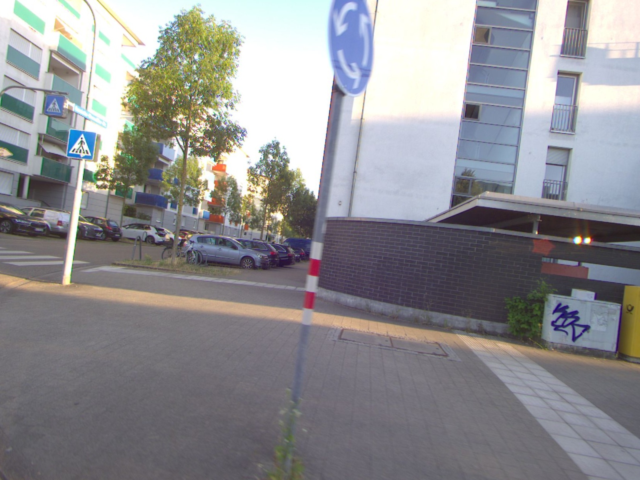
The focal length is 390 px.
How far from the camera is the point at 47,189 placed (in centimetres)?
3052

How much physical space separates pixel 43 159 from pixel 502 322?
102 feet

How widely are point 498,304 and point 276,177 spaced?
22.6m

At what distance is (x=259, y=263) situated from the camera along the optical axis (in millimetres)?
18268

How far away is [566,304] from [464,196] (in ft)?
27.7

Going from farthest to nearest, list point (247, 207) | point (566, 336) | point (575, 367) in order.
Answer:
1. point (247, 207)
2. point (566, 336)
3. point (575, 367)

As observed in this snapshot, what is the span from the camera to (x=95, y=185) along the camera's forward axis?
34.3 metres

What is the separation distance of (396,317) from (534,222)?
10.8ft

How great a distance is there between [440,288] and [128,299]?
6.18 metres

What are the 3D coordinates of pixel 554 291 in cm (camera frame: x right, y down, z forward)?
(432, 92, 728)

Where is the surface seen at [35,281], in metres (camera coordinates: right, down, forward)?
(-6.55, 0.91, 9.02)

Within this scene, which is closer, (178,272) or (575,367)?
(575,367)

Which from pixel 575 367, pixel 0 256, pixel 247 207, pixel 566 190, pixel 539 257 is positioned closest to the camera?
pixel 575 367

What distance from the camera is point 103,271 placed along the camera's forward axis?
12.3m

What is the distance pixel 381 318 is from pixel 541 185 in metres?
10.3

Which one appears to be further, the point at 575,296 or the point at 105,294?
the point at 105,294

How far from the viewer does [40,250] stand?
15.7 metres

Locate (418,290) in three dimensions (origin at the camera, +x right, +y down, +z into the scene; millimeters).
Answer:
(1992, 985, 7995)

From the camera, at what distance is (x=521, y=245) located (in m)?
7.63

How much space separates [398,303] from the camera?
817 centimetres

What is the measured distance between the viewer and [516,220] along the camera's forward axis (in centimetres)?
867

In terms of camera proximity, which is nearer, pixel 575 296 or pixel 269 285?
pixel 575 296

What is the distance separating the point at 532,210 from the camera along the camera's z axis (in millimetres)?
7625
